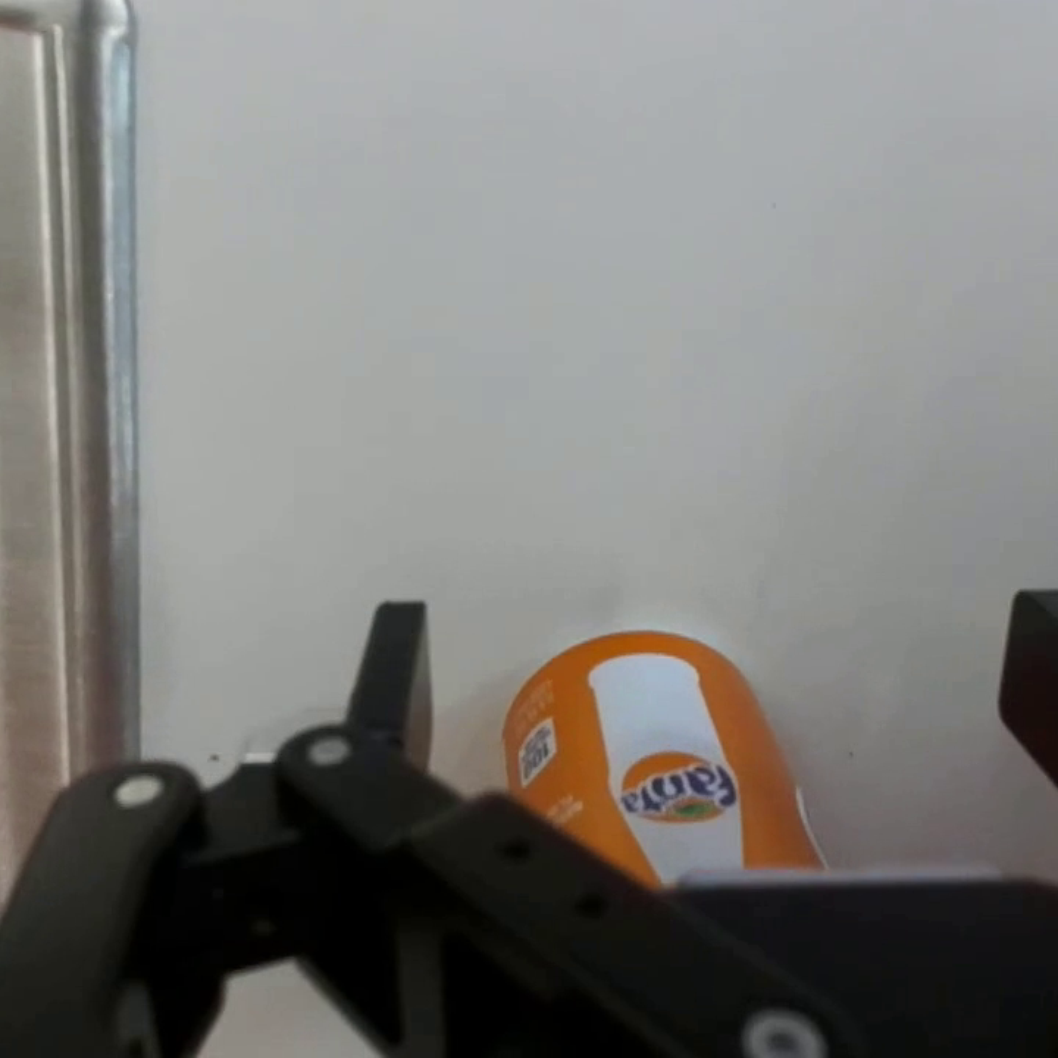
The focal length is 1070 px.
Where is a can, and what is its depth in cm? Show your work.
Pixel: (645, 761)
Edge pixels: (507, 774), (776, 743)
Apparent size = √((776 − 507)² + (774 − 743)²) = 271 px
Actual size ≈ 5.1 cm
Depth = focal length × actual size ÷ apparent size = 1070 × 5.1 ÷ 271 = 20.1 cm
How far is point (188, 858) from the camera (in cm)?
10.4
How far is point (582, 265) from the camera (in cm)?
19.5
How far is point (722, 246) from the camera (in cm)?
19.5
